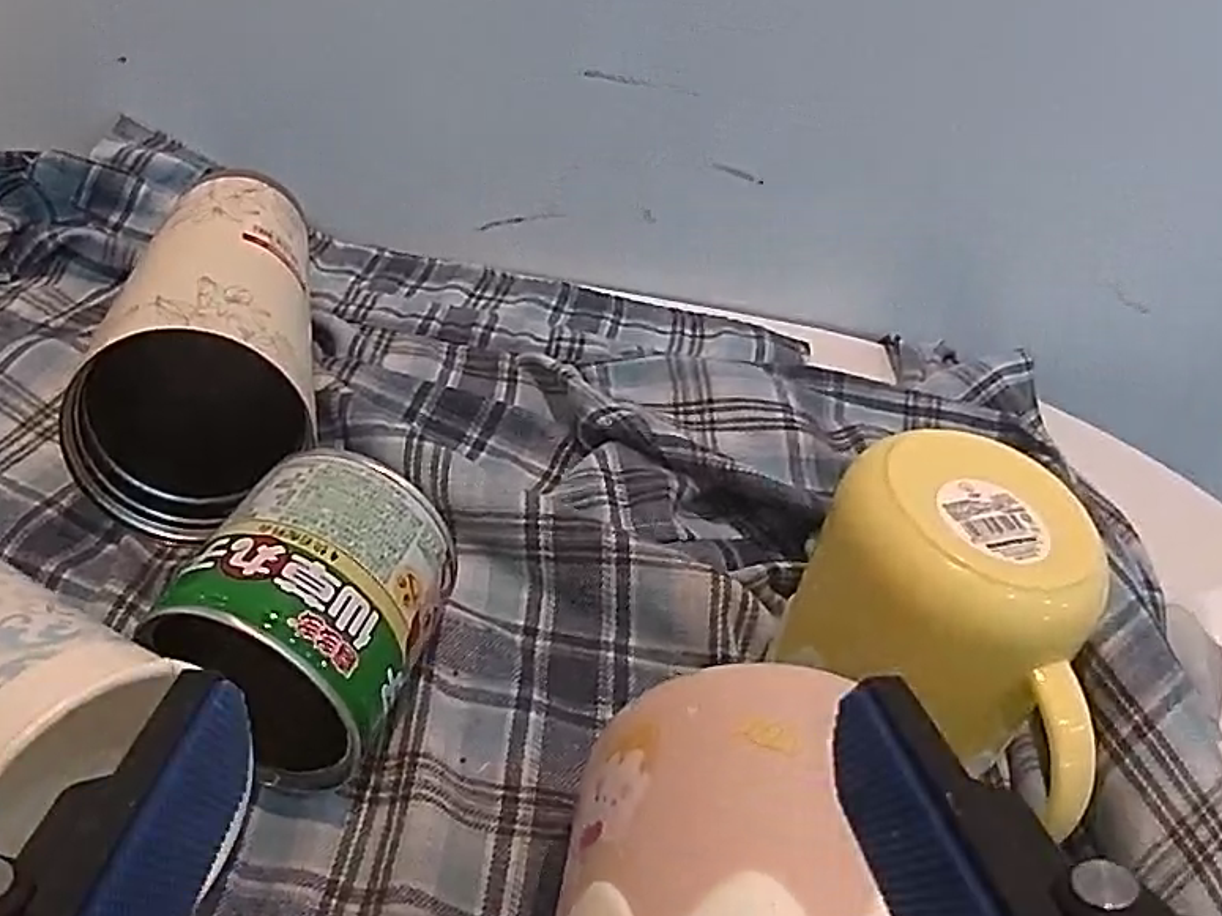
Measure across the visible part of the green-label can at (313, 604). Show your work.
Real size ≈ 6.1 cm
Opposite edges: (225, 521), (402, 689)
Apparent size = √((402 - 225)² + (689 - 521)²) = 244 px
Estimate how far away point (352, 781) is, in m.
0.248
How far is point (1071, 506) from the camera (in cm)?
24.2
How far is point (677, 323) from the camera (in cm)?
48.3
